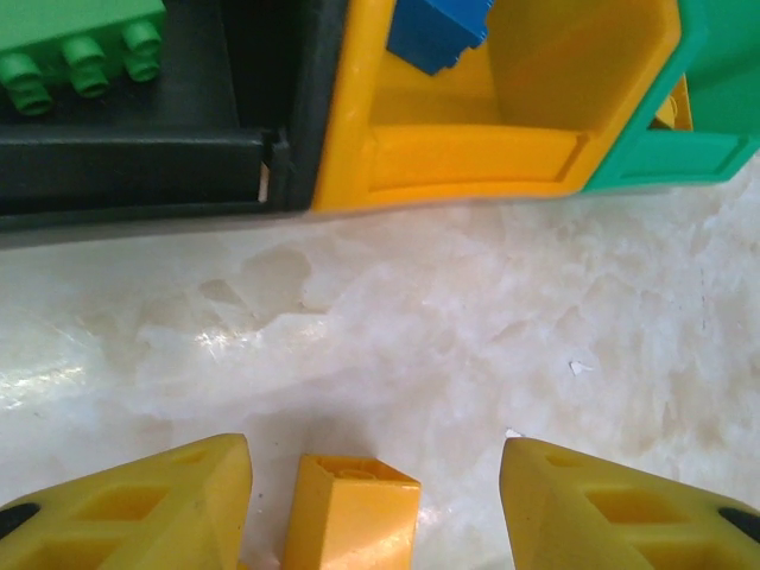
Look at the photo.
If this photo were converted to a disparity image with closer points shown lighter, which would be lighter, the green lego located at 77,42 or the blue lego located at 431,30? the green lego
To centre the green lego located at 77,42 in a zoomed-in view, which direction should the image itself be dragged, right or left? right
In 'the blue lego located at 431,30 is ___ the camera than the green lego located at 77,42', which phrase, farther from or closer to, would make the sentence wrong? closer to
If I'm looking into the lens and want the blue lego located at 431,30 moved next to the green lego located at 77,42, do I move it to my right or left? right
